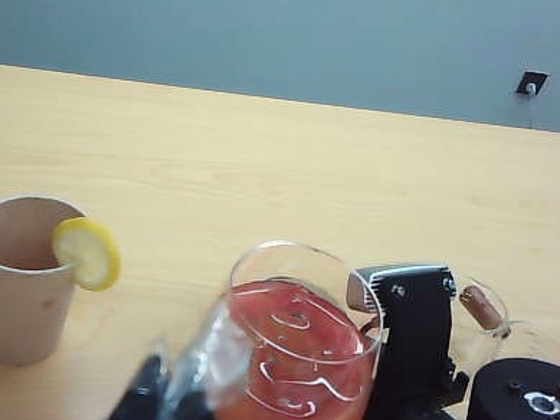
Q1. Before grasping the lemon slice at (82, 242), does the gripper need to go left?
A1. yes

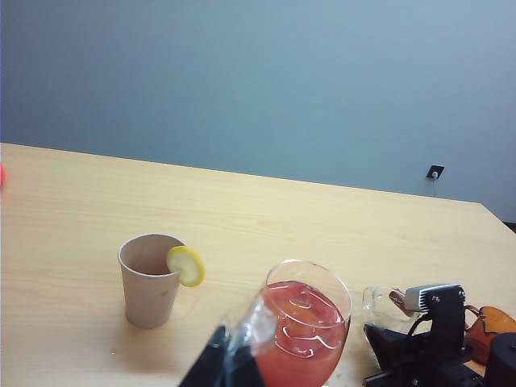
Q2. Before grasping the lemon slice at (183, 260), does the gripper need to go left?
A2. yes

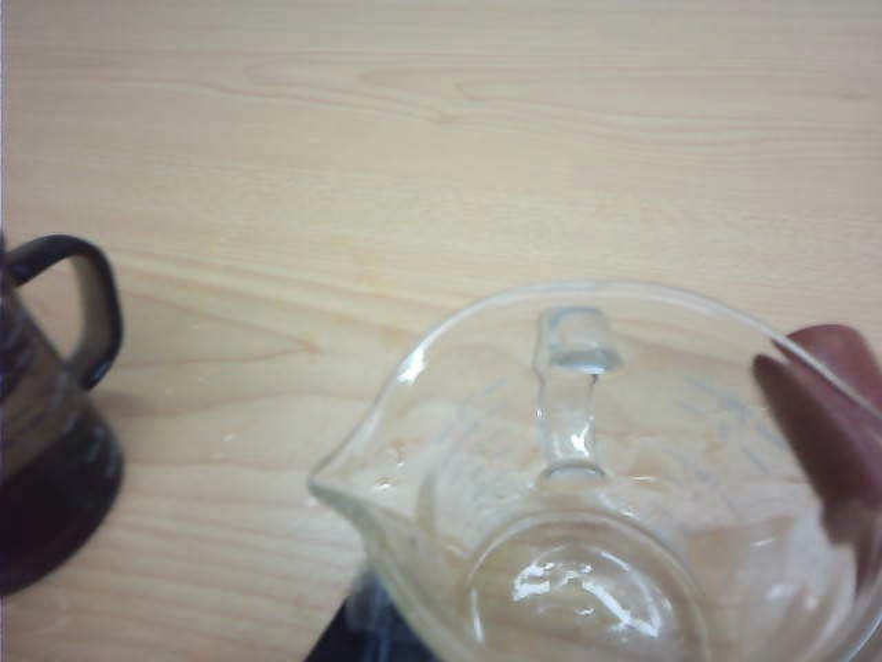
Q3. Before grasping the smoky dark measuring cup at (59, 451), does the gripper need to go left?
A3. yes

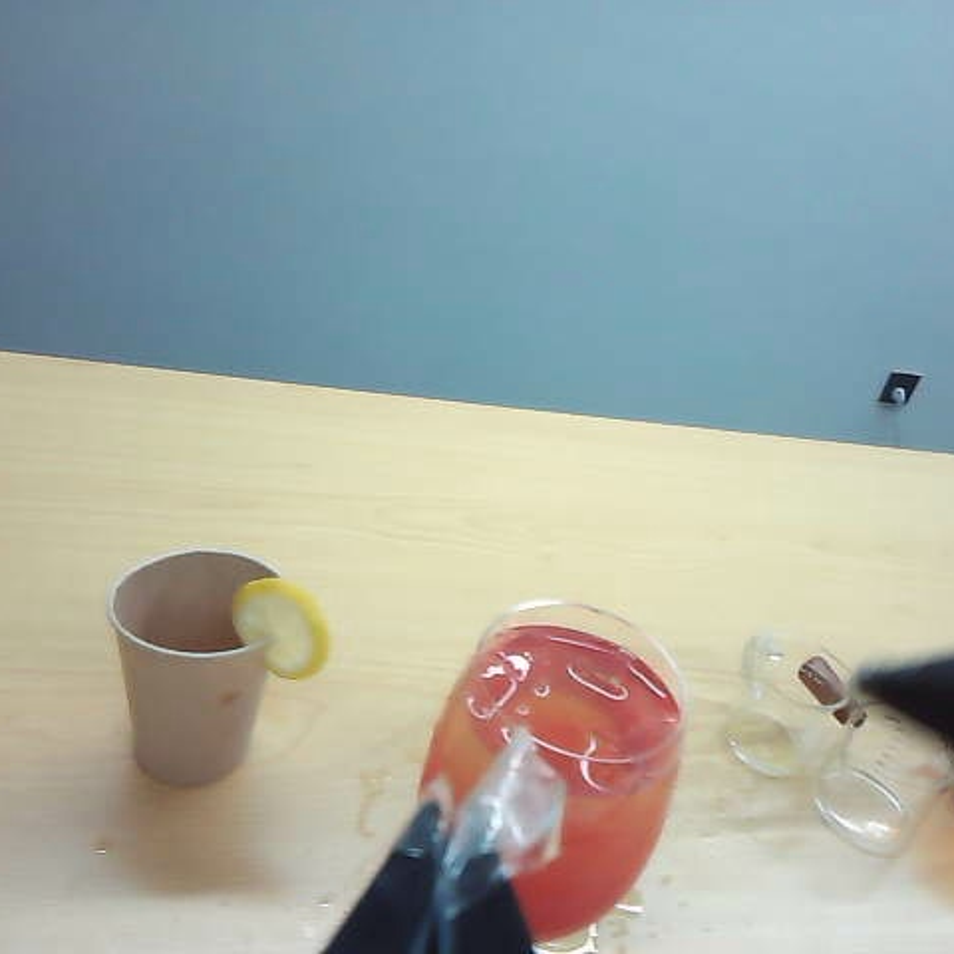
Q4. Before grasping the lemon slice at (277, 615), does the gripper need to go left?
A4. yes

